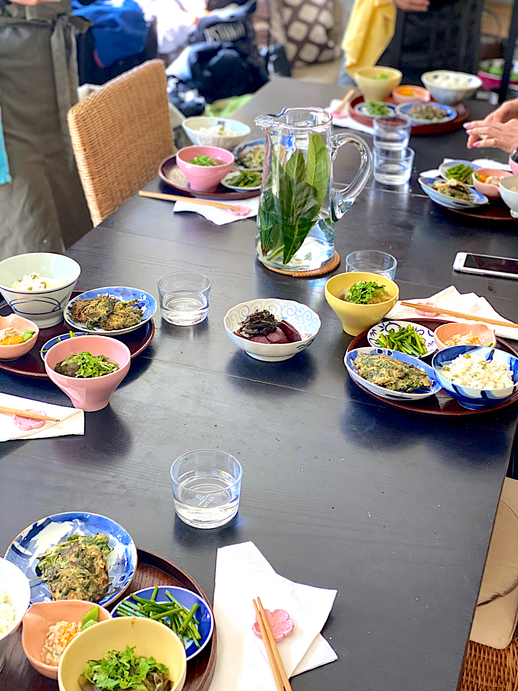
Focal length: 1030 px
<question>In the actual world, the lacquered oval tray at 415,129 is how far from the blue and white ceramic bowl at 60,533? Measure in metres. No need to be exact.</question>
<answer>1.52 metres</answer>
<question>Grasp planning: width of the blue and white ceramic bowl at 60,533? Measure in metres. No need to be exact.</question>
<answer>0.15 metres</answer>
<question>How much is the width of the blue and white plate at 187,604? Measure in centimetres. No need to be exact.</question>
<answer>9 centimetres</answer>
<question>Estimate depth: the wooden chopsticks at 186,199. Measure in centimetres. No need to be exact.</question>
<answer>200 centimetres</answer>
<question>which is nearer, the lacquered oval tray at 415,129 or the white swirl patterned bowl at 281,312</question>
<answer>The white swirl patterned bowl</answer>
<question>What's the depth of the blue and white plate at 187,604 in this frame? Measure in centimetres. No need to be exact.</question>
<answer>119 centimetres</answer>
